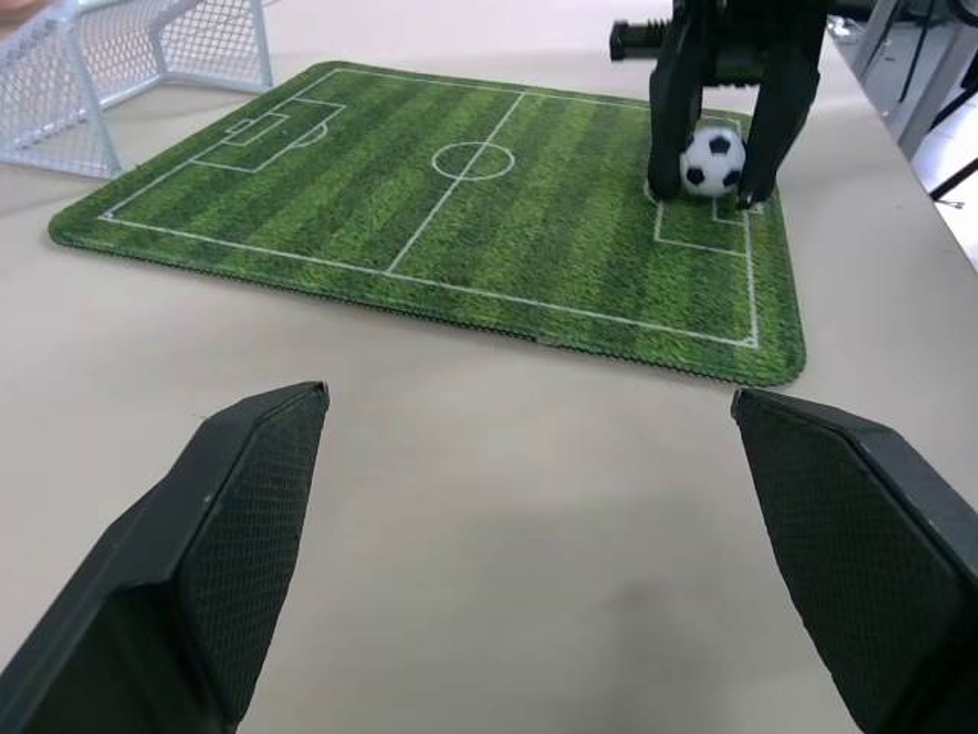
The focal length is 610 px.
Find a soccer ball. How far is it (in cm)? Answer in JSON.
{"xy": [714, 156], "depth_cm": 21.1}
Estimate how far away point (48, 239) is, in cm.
19.2
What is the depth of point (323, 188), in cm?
21.7
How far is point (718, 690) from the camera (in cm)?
9.5
